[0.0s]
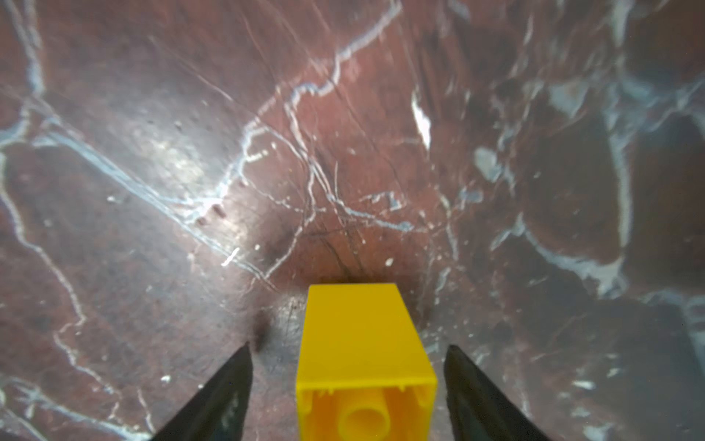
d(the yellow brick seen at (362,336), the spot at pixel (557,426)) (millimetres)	139
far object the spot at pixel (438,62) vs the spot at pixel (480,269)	spot at pixel (480,269)
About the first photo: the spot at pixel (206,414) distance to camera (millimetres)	60
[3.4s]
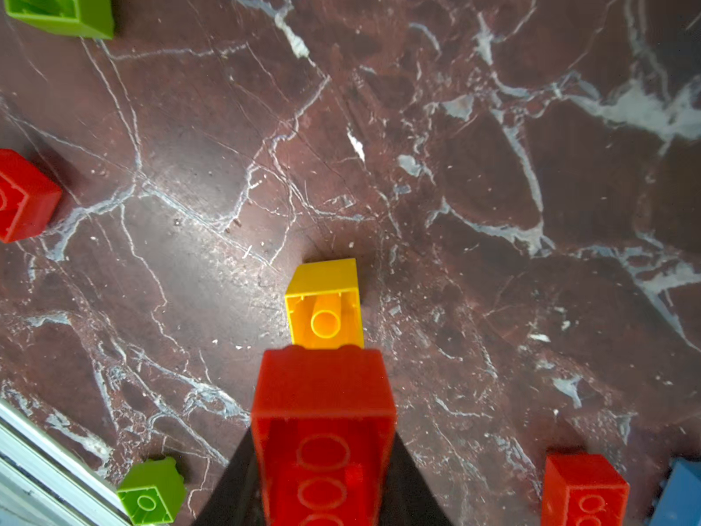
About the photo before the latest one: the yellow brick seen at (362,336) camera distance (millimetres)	68
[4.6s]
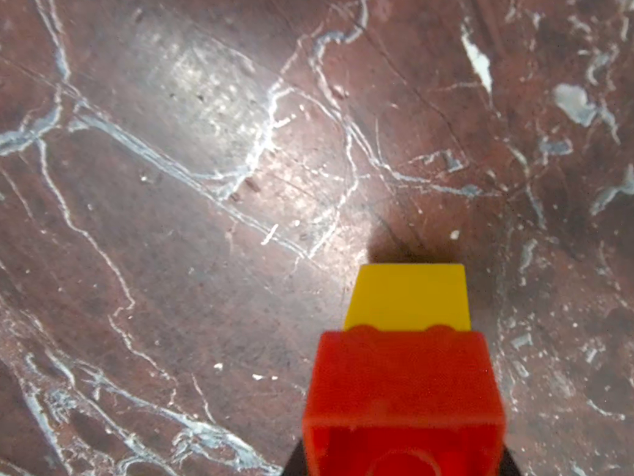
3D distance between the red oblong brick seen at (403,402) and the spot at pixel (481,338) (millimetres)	20
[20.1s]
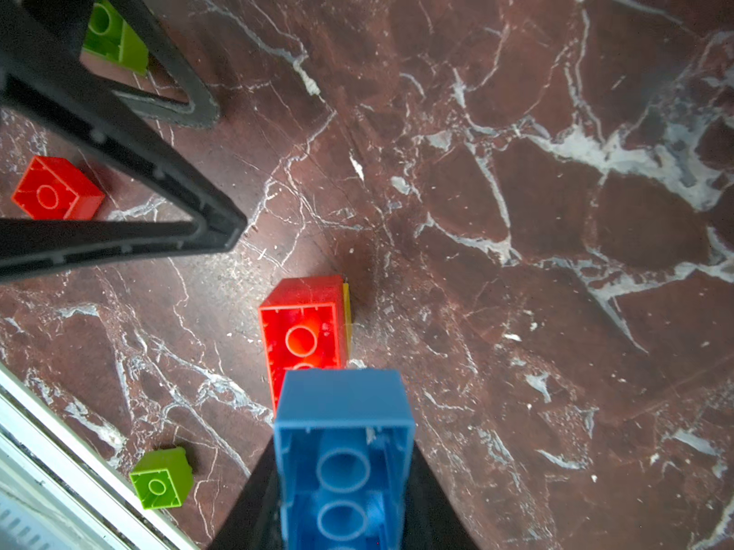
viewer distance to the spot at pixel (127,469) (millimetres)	241
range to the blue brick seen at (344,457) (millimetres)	79
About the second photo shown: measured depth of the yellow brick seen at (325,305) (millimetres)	131
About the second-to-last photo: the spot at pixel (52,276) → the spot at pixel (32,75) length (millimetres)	68
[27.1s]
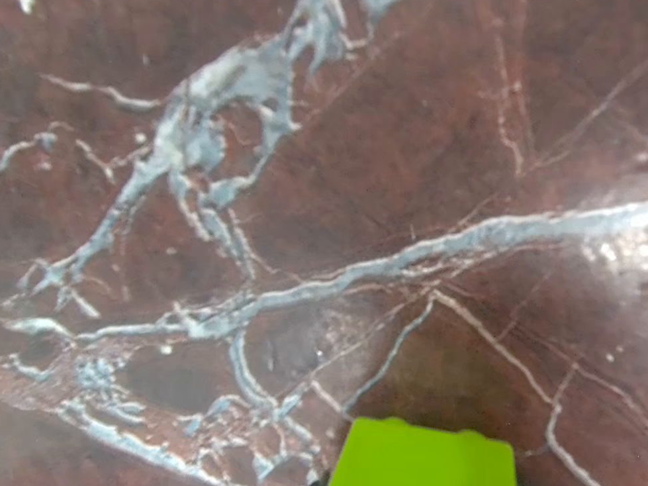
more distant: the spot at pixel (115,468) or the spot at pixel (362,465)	spot at pixel (115,468)
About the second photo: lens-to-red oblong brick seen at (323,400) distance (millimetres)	66
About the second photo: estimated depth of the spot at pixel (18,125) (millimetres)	139
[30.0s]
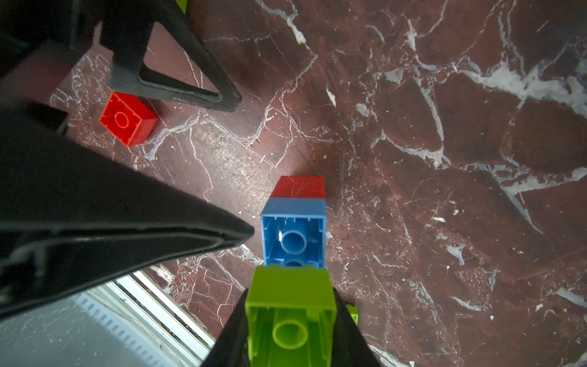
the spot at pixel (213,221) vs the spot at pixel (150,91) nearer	spot at pixel (213,221)
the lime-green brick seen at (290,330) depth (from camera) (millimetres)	78
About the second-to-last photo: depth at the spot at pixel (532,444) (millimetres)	85
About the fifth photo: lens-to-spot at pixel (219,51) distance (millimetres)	86
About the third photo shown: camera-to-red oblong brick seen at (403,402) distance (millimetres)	67
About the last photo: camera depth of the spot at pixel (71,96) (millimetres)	205
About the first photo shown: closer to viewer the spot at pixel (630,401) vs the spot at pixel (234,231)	spot at pixel (234,231)
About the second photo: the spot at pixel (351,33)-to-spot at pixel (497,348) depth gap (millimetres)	50
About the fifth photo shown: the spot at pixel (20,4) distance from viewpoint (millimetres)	99
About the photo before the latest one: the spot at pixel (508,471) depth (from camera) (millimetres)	75
